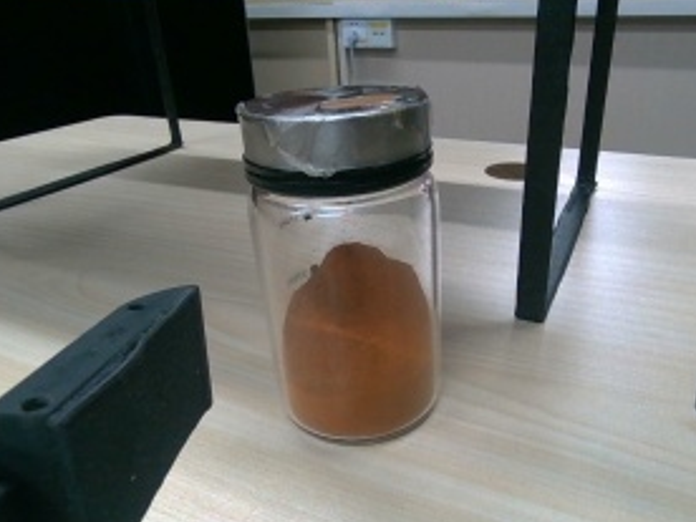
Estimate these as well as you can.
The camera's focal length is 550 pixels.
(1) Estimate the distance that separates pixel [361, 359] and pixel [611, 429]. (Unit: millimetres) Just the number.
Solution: 104
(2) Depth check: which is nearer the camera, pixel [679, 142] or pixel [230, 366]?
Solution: pixel [230, 366]
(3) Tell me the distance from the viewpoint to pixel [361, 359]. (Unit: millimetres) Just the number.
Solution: 194
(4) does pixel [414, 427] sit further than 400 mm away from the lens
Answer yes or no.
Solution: No
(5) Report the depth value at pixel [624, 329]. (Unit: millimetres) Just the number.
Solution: 266
